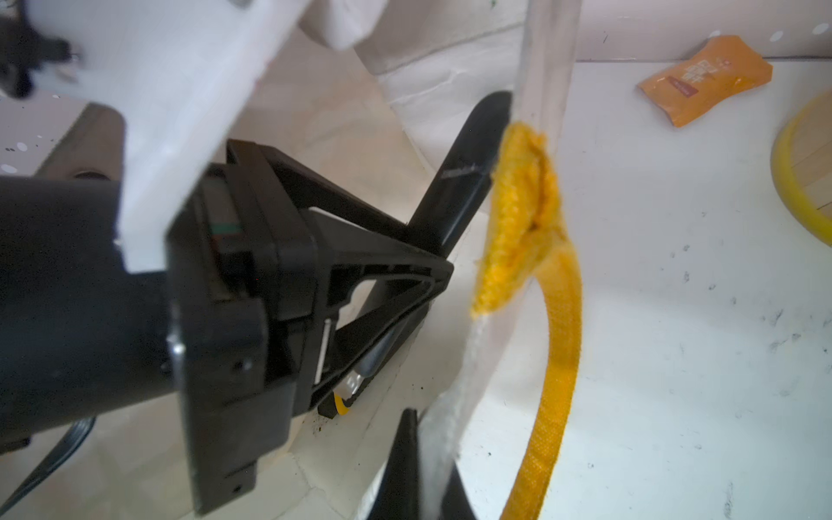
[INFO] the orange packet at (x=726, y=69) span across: 5.2 centimetres
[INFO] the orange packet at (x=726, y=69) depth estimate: 28.0 centimetres
